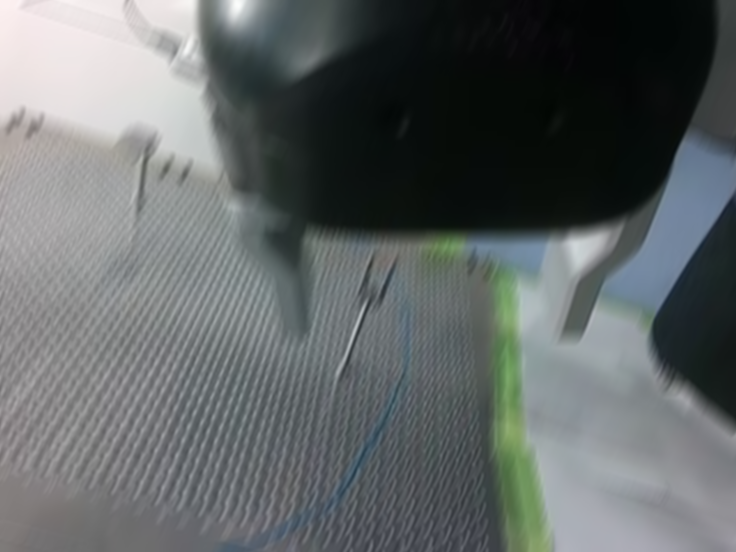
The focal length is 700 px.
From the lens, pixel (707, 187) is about one hundred forty-seven centimetres away.
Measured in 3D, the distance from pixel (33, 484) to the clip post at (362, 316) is thirty-eight centimetres.
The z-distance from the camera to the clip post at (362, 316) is eighty-two centimetres.
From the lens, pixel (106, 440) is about sixty-eight centimetres away.
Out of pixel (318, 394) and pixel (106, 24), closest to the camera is pixel (318, 394).
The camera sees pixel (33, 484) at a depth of sixty-one centimetres.
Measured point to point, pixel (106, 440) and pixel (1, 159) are fifty-five centimetres apart.
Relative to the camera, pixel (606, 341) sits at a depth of one hundred thirteen centimetres.
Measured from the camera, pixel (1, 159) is one hundred two centimetres away.
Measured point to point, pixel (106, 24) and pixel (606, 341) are one hundred eighteen centimetres apart.
